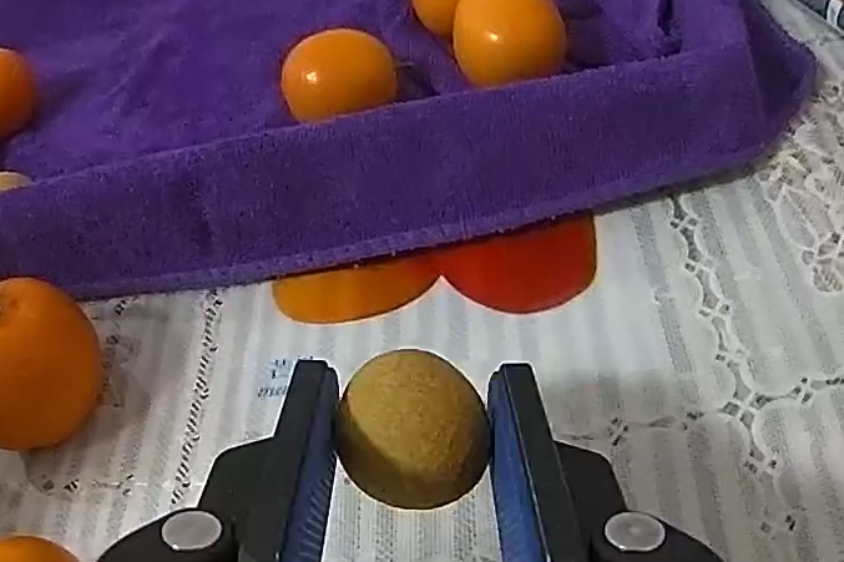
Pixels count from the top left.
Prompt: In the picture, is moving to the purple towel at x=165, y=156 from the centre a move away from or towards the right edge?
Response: Away from.

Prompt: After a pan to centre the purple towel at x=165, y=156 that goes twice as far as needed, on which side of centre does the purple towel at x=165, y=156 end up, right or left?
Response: Right.

